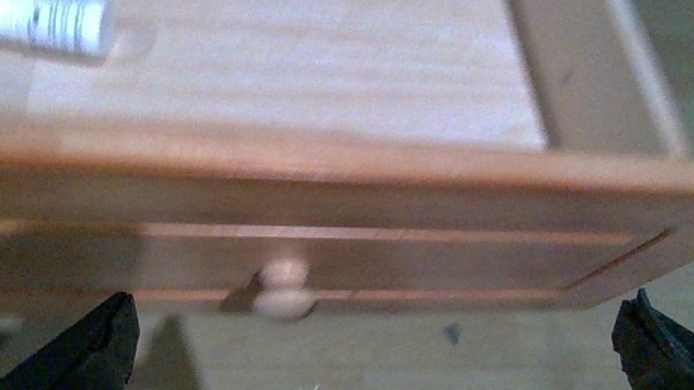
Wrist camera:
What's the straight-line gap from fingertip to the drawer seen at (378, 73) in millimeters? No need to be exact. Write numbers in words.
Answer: two hundred sixty-five millimetres
